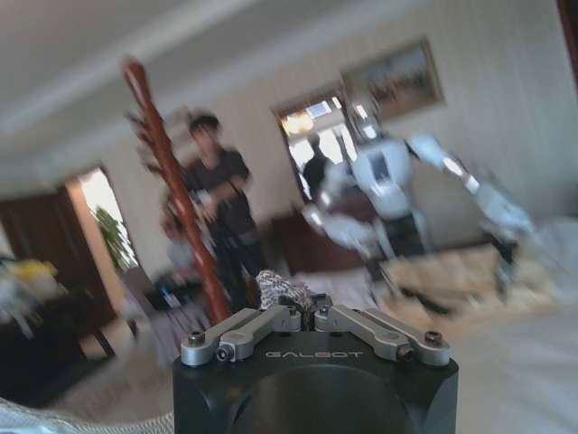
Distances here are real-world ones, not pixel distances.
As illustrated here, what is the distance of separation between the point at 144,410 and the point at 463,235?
10.070ft

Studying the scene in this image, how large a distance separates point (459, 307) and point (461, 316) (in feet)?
0.156

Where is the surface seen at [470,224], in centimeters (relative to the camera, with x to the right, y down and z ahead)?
(176.1, 4.5, 335.4)

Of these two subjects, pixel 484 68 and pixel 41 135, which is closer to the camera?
pixel 484 68

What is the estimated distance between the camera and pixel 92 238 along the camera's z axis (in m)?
5.026

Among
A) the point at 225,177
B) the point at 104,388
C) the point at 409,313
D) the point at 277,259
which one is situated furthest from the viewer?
the point at 277,259

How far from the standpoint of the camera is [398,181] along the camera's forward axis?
1732 mm

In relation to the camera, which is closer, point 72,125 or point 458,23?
point 458,23

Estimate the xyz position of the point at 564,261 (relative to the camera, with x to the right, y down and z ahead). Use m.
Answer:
(0.916, 0.137, 1.148)

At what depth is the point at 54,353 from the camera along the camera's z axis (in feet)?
11.022

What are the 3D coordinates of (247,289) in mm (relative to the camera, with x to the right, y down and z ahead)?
(-272, 500, 2539)

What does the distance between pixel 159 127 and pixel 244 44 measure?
7.648 ft

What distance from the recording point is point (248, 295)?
8.327 ft

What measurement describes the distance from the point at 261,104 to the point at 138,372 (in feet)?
9.193

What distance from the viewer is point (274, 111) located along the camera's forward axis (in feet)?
12.048

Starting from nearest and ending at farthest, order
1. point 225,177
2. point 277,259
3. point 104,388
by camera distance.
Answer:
point 225,177 → point 104,388 → point 277,259

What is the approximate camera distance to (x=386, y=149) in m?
1.718

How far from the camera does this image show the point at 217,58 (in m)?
3.422

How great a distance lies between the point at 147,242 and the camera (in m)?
4.532

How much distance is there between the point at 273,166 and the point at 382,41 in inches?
62.53

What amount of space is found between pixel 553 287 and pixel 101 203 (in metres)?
5.060

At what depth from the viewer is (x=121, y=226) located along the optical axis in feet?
15.190

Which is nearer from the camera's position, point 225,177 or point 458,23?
point 225,177
